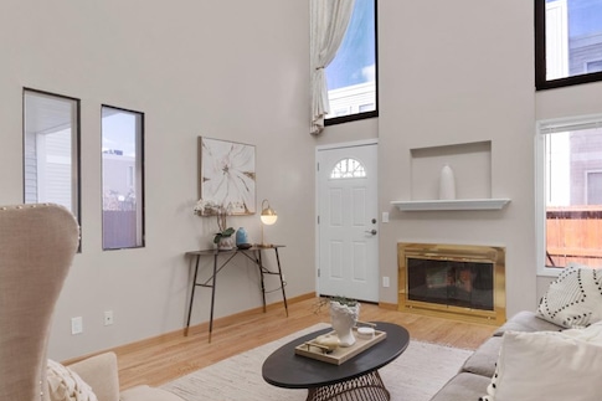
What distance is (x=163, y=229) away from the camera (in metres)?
3.73

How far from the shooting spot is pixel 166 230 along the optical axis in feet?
12.3

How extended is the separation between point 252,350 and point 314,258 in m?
2.23

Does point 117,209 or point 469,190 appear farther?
point 469,190

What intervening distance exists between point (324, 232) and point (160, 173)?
8.20 ft

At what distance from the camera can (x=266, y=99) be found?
16.1 ft

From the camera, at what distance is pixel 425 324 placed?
4239 millimetres

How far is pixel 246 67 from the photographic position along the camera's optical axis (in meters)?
4.67

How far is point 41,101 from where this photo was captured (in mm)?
3067

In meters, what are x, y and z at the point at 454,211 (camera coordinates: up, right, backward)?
(-0.13, 1.70, -4.52)

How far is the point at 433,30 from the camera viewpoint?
4.71 meters

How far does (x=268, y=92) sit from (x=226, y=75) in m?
0.67

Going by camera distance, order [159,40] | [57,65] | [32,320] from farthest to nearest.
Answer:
1. [159,40]
2. [57,65]
3. [32,320]

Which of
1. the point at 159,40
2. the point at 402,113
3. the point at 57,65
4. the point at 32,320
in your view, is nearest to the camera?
the point at 32,320

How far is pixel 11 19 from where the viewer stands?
9.54 feet

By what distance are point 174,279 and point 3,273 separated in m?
3.21

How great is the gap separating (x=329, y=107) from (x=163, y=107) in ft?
7.99

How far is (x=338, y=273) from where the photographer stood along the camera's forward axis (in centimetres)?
541

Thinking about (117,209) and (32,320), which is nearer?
(32,320)

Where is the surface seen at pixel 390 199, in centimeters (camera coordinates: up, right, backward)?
(1, 108, -493)

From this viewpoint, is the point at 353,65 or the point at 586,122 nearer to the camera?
the point at 586,122

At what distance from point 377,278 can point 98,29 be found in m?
3.93

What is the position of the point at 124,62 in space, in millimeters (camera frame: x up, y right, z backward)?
(1174, -1511, -3546)
